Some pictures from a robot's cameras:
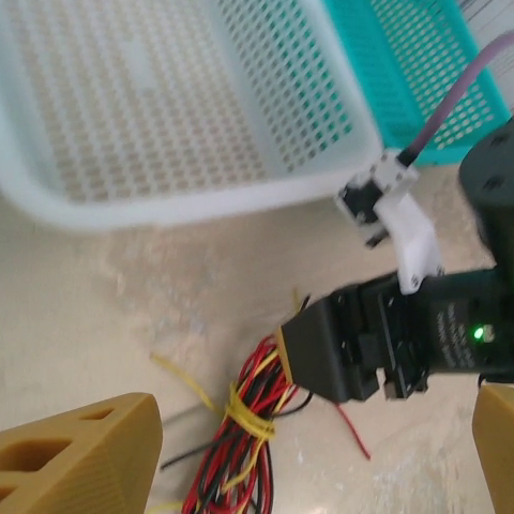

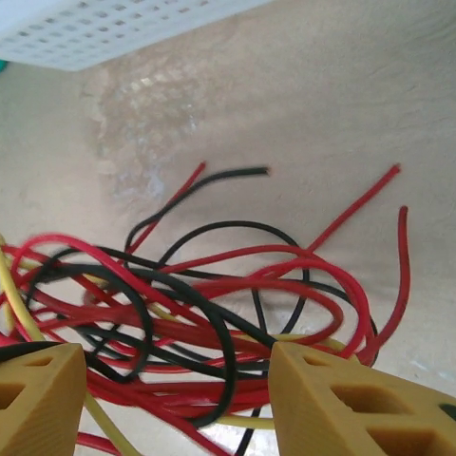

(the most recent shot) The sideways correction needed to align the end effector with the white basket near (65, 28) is 0.058 m left.
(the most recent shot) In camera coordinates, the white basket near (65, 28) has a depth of 0.188 m.
